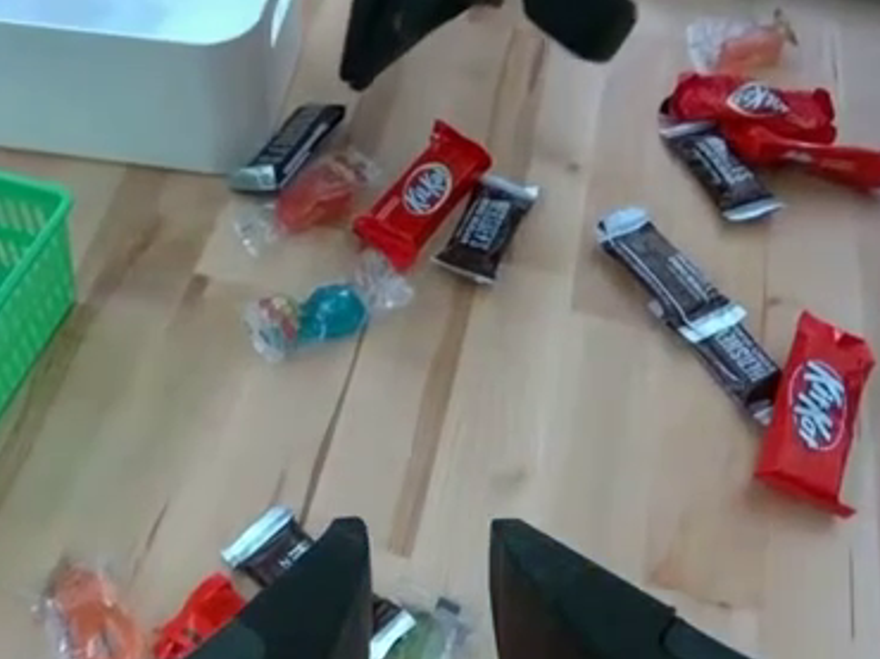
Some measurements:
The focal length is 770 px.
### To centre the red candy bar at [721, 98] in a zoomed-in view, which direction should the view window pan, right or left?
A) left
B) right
B

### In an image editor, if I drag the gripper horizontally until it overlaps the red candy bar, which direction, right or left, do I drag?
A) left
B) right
B

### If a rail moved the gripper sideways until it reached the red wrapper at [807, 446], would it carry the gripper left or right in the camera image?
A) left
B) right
B

